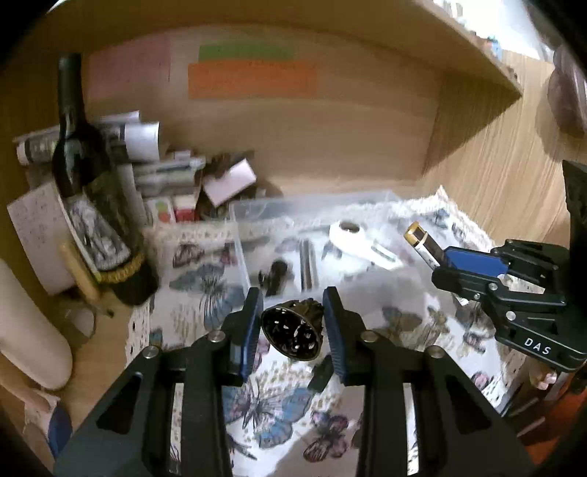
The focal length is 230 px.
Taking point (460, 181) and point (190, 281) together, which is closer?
point (190, 281)

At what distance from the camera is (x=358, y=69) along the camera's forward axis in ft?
1.02

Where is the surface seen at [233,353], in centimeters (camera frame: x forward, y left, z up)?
(7.2, 2.2, -4.2)

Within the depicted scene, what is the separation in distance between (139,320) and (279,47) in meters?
0.42

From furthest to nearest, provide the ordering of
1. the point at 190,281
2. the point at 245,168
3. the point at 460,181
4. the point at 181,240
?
the point at 460,181 → the point at 245,168 → the point at 181,240 → the point at 190,281

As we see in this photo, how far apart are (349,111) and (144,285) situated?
42.8cm

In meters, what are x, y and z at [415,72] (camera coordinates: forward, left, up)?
(0.329, -0.257, 0.347)

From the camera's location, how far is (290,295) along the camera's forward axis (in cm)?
26.0

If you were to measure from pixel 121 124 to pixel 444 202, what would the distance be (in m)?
0.60

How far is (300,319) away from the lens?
10.1cm

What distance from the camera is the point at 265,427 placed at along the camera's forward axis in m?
0.14

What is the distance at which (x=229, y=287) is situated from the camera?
0.847ft

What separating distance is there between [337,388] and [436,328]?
0.15 metres

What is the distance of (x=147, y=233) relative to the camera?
243 mm

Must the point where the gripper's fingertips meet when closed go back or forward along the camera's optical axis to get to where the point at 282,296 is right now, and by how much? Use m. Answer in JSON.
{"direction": "forward", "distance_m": 0.121}

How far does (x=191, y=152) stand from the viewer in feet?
0.96

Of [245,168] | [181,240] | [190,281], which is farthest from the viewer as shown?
[245,168]

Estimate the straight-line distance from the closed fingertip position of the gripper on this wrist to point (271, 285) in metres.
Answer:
0.13

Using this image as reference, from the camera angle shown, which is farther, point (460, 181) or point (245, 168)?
point (460, 181)

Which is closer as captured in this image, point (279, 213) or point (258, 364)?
point (258, 364)

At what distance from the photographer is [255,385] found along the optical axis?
0.17 meters

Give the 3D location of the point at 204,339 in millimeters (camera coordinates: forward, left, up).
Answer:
(75, 34, -39)

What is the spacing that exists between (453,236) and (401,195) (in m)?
0.19

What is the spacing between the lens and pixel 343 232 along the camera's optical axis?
309 millimetres

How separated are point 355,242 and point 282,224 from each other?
4.54 inches

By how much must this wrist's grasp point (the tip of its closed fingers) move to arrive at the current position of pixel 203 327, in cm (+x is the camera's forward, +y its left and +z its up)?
(8.4, 9.6, -6.3)

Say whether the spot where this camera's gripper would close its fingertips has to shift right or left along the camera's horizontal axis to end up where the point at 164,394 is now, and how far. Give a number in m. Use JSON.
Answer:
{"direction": "left", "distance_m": 0.043}
